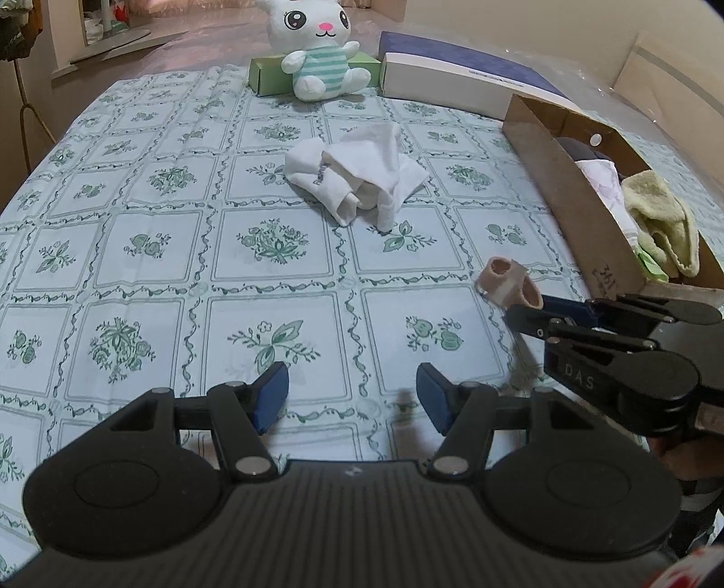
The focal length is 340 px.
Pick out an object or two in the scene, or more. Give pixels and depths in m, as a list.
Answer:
- crumpled white cloth (357, 176): 0.246 m
- white plush bunny (317, 49): 0.355 m
- cardboard box (560, 181): 0.293 m
- green box (266, 75): 0.393 m

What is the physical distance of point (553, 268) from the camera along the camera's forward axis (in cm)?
26.3

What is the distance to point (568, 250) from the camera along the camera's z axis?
282 millimetres

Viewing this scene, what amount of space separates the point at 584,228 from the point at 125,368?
38.1 cm

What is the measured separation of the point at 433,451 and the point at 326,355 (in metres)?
0.082

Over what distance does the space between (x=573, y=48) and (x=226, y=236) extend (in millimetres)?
1741

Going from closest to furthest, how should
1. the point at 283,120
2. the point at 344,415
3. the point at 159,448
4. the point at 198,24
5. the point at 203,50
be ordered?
the point at 159,448 → the point at 344,415 → the point at 283,120 → the point at 203,50 → the point at 198,24

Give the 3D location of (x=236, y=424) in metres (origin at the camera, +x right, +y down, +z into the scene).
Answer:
(-0.029, 0.034, 0.076)

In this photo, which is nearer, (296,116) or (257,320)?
(257,320)

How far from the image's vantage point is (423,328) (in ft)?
0.694

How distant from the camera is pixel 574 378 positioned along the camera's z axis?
12.8 centimetres

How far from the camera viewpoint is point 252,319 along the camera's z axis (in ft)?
0.659

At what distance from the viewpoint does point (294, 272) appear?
22.7 centimetres

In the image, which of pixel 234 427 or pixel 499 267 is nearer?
pixel 234 427

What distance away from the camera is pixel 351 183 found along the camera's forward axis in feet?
0.821

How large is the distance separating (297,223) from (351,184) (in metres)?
0.051

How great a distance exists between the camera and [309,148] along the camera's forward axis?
0.915 ft

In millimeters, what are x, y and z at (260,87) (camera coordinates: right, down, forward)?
(-129, -281, 405)
